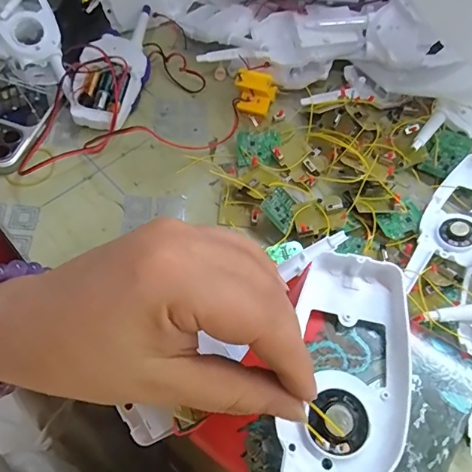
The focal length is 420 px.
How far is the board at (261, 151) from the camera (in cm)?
40.3
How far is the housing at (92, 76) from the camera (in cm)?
44.2
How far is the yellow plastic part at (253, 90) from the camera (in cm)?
41.9
